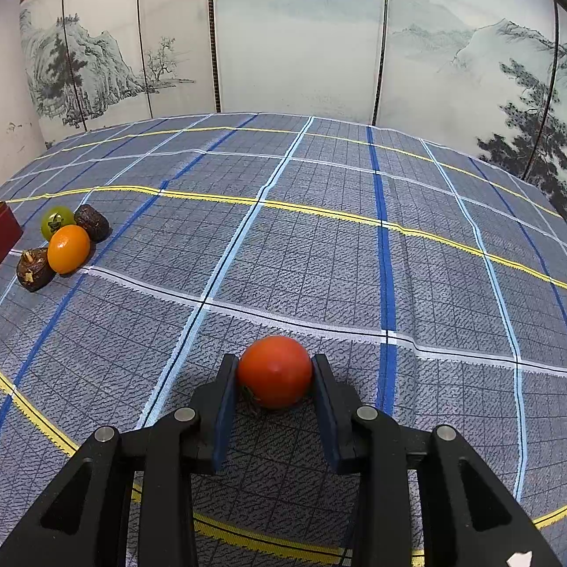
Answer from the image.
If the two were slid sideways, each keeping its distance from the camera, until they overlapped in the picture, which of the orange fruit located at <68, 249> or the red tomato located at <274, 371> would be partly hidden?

the orange fruit

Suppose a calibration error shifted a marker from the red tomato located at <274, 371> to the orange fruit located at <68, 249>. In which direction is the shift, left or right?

left

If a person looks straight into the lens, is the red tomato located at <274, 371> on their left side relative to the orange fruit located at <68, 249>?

yes

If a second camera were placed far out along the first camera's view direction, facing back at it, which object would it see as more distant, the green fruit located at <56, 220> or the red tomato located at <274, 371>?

the red tomato

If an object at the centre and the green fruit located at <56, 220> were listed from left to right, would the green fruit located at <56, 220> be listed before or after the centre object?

before

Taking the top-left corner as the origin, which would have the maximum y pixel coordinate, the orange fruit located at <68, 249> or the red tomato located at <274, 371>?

the red tomato

